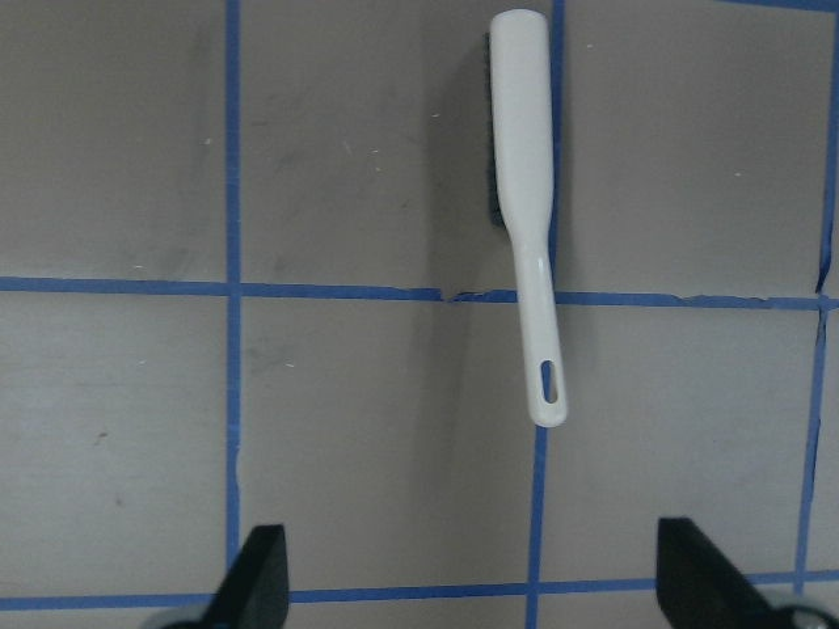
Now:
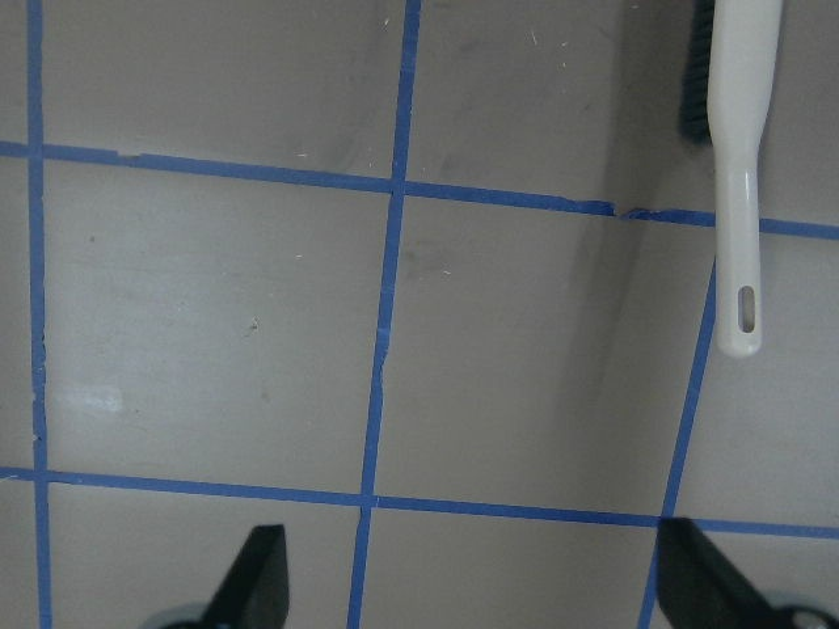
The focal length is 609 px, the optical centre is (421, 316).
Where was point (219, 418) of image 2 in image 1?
[73, 529]
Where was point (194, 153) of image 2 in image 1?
[32, 273]
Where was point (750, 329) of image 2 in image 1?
[554, 400]
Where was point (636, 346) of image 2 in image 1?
[479, 419]
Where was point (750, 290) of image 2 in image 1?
[551, 363]
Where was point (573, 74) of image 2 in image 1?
[387, 176]
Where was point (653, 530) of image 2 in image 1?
[523, 597]
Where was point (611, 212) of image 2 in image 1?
[439, 298]
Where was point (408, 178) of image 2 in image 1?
[243, 281]
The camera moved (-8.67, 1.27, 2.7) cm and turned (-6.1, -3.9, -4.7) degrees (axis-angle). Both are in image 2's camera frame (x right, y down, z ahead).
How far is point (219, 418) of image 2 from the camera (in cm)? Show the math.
Match in image 1: (73, 529)
Lens distortion: small
With the camera's turn undone = (73, 529) rotated by (6.1, 3.9, 4.7) degrees = (122, 427)
Shift in x = 122 - 219 = -97 px
Pixels from centre = 122 - 421 = -299 px
Depth = (focal length * move right - pixels from centre * move ahead) / shift = (609 * (-8.67) - (-299) * 2.7) / (-97) = (-5280.03 - (-807.3)) / (-97) = -4472.73 / (-97) = 46.1 cm
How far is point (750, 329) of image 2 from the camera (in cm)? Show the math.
Match in image 1: (554, 400)
Lens distortion: small
With the camera's turn undone = (554, 400) rotated by (6.1, 3.9, 4.7) degrees = (592, 348)
Shift in x = 592 - 750 = -158 px
Pixels from centre = 592 - 421 = 171 px
Depth = (focal length * move right - pixels from centre * move ahead) / shift = (609 * (-8.67) - 171 * 2.7) / (-158) = (-5280.03 - 461.7) / (-158) = -5741.73 / (-158) = 36.3 cm
